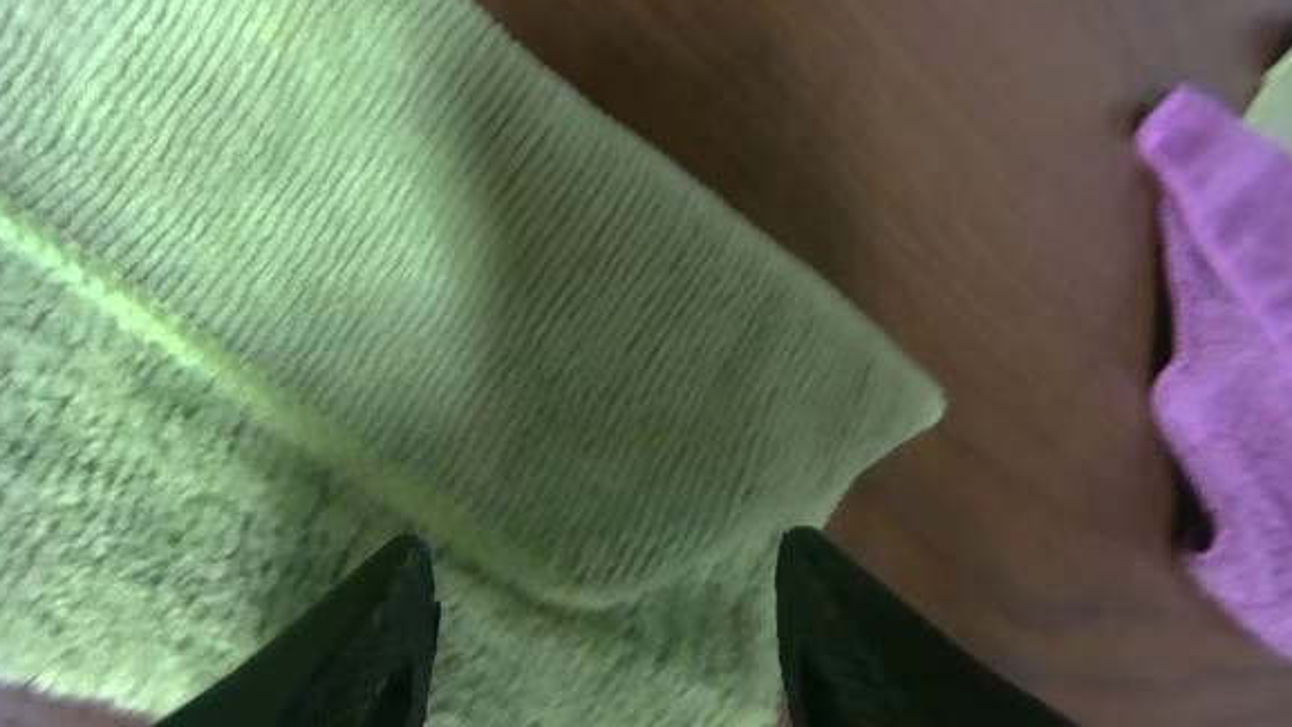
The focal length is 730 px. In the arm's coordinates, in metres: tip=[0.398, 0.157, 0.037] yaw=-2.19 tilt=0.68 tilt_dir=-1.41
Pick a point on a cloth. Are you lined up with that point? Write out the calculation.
Cloth: pixel (1237, 202)
Where the gripper would land if lowered straight down: (523, 548)
Offset right in the image ≈ 0.264 m
Offset up in the image ≈ 0.080 m
Image right, in the arm's axes = (cos(yaw), sin(yaw)) = (cos(-2.19), sin(-2.19)) = (-0.580, -0.814)
Image up, in the arm's axes = (-sin(yaw), cos(yaw)) = (0.814, -0.580)
Move = offset right × image right + offset up × image up = 0.264 × (-0.580, -0.814) + 0.080 × (0.814, -0.580) = (-0.088, -0.261) m
Target = tip + move = (0.398, 0.157) + (-0.088, -0.261) = (0.310, -0.104) m
Distance to move = √((-0.088)² + (-0.261)²) = 0.275 m
Lined up (within 0.02 m)? 0.275 ≥ 0.02, so no
